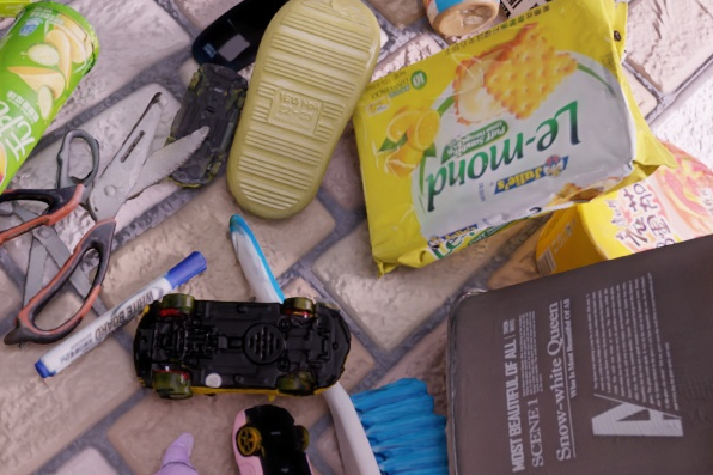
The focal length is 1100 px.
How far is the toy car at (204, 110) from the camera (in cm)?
87.9
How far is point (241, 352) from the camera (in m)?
0.749
